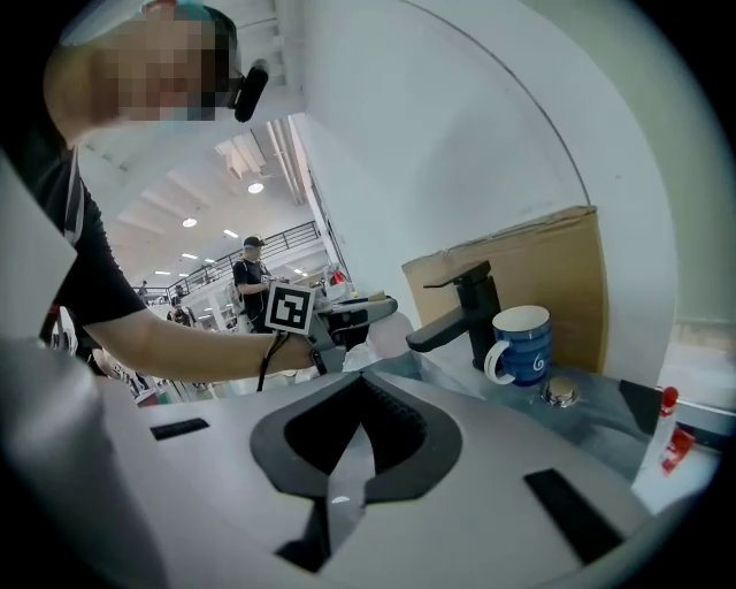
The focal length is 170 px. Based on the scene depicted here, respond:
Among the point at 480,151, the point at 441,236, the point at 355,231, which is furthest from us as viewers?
the point at 355,231

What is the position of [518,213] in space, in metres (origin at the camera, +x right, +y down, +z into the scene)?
(0.243, -0.123, 0.213)

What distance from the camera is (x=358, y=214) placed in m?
1.10

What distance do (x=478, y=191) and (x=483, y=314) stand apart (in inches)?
9.10

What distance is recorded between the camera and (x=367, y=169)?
2.272ft

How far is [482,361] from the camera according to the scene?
0.778 feet

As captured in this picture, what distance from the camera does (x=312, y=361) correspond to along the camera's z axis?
0.844ft

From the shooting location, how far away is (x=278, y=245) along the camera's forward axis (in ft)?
19.77

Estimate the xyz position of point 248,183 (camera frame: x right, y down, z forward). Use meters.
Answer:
(-3.728, -3.381, 4.371)

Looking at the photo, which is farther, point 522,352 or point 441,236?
point 441,236

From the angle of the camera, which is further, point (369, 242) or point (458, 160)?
point (369, 242)

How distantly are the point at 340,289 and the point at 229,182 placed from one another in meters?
5.75

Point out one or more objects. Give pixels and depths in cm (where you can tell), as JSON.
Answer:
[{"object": "metal knob", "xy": [561, 392]}, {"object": "blue mug", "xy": [523, 345], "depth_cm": 15.3}]

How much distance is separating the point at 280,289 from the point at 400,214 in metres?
0.52

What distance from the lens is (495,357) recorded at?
0.554 feet

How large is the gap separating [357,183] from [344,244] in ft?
3.95

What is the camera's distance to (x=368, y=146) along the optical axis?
58.8 centimetres

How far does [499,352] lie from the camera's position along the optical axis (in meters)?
0.17
